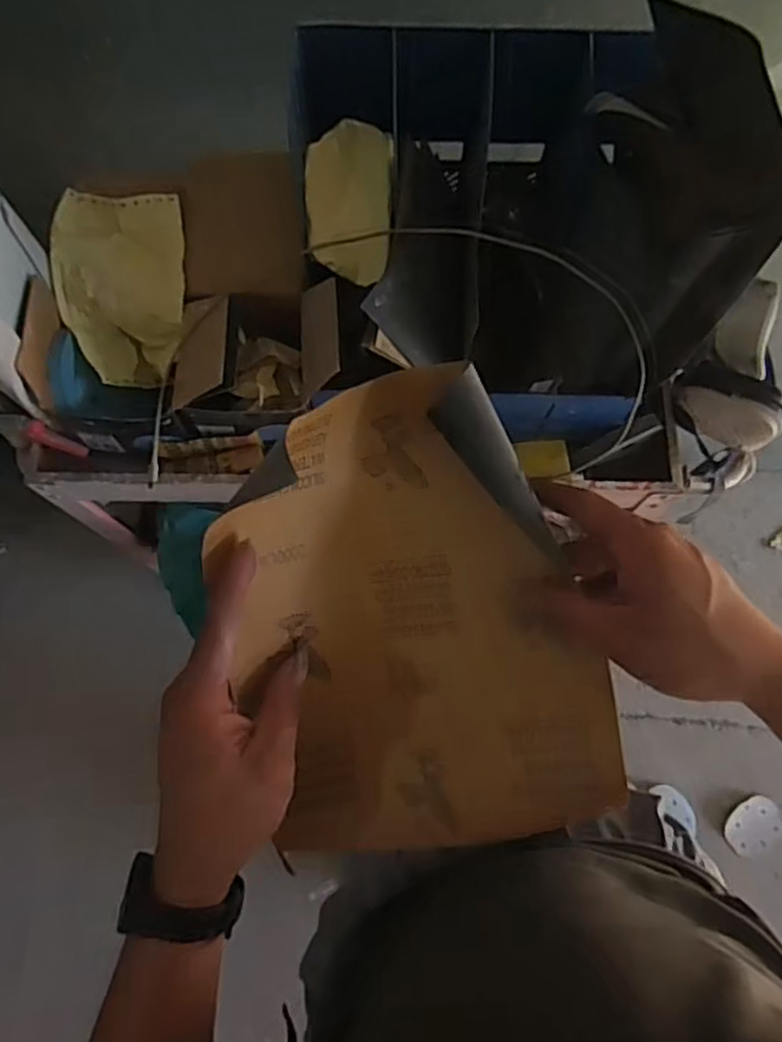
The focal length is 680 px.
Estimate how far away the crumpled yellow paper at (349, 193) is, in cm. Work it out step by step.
Opposite edges: (352, 119), (342, 278)
Real size ~ 15.7 cm
Apparent size = sqrt((352 - 342)**2 + (278 - 119)**2) = 159 px
Depth = focal length * real size / apparent size = 680 * 15.7 / 159 = 67.1 cm
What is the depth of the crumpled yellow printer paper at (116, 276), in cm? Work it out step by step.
Opposite edges: (116, 197), (116, 387)
Real size ~ 20.5 cm
Apparent size = 387 - 197 = 190 px
Depth = focal length * real size / apparent size = 680 * 20.5 / 190 = 73.4 cm
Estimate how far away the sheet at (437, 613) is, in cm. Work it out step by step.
Opposite edges: (346, 390), (477, 844)
Real size ~ 26.0 cm
Apparent size = sqrt((477 - 346)**2 + (844 - 390)**2) = 473 px
Depth = focal length * real size / apparent size = 680 * 26.0 / 473 = 37.4 cm
